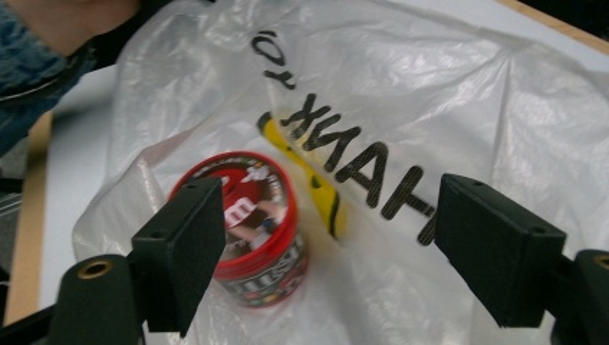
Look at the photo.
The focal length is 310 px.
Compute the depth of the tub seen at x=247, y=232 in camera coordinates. It's roughly 14.0 cm from the lens.
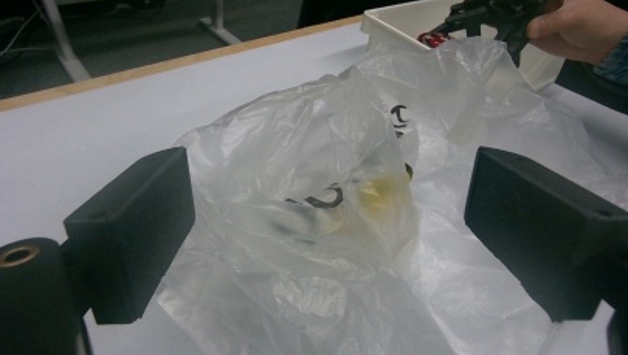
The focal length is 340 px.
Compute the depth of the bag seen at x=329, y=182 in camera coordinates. It's roughly 20.2 cm from the lens.
